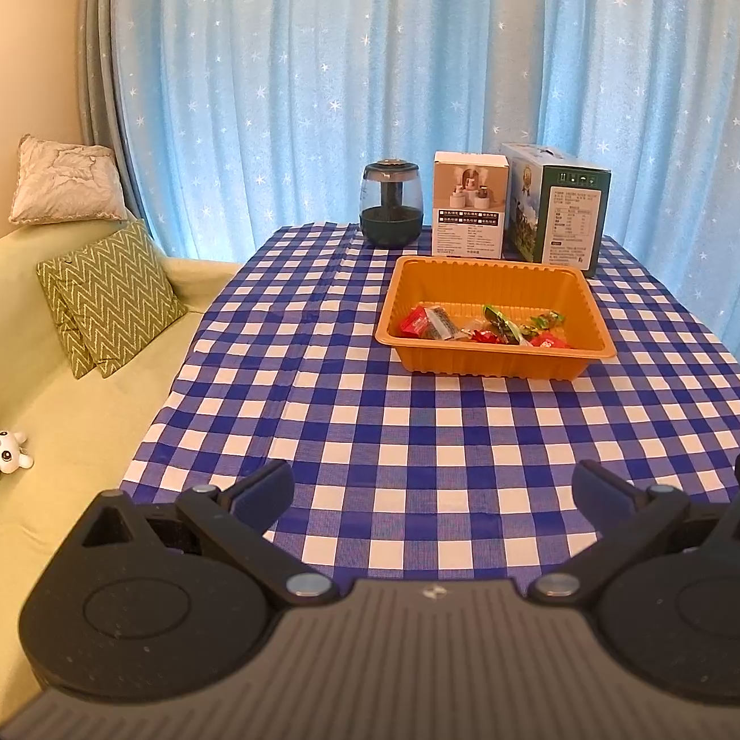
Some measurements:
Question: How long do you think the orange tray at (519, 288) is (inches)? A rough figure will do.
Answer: 11 in

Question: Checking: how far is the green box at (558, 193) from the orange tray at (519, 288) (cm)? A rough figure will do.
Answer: 19 cm

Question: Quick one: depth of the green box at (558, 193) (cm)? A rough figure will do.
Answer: 64 cm

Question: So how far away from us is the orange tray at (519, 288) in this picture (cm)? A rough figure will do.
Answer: 62 cm

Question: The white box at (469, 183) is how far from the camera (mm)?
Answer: 716 mm

